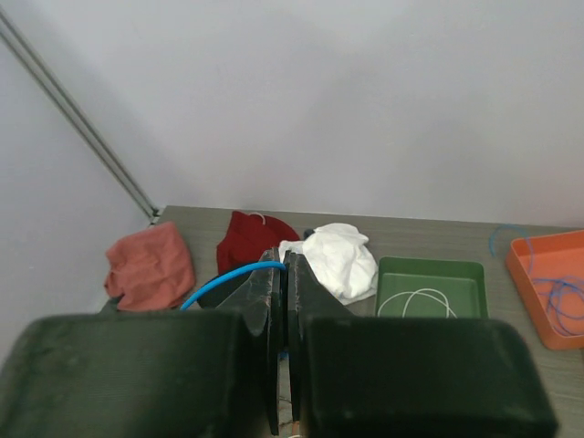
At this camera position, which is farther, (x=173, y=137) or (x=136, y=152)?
(x=136, y=152)

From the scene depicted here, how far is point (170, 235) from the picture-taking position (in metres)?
0.817

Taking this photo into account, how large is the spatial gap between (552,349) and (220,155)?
2.327ft

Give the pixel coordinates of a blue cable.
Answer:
(228,276)

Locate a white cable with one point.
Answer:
[431,290]

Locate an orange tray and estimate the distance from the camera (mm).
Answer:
[538,265], 654 mm

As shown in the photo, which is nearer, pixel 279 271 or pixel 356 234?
pixel 279 271

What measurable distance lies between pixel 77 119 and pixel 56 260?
315 millimetres

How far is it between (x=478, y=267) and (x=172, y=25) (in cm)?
66.5

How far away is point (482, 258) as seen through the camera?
69.1 cm

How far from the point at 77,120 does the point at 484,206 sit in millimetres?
886

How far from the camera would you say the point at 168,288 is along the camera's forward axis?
0.765m

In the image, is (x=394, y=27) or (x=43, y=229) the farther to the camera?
(x=43, y=229)

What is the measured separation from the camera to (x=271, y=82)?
0.613 meters

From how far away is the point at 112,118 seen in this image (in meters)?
0.786

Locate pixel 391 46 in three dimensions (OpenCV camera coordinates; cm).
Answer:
(14.1, -24.8, 51.3)

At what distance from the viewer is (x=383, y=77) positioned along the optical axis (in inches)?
21.73

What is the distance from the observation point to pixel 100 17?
0.598 meters

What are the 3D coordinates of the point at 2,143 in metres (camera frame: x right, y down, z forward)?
(-0.549, -0.141, 0.667)

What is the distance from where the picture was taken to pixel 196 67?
0.627 meters
